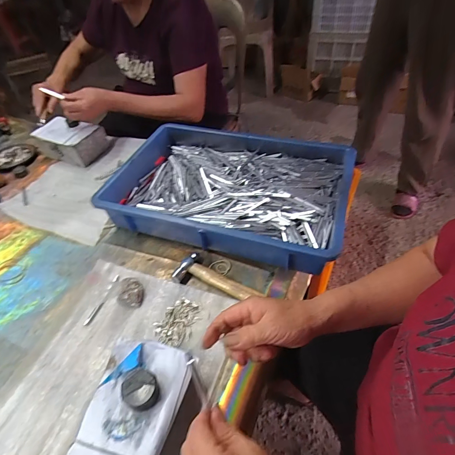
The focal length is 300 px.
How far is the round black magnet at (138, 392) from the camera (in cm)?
33.9
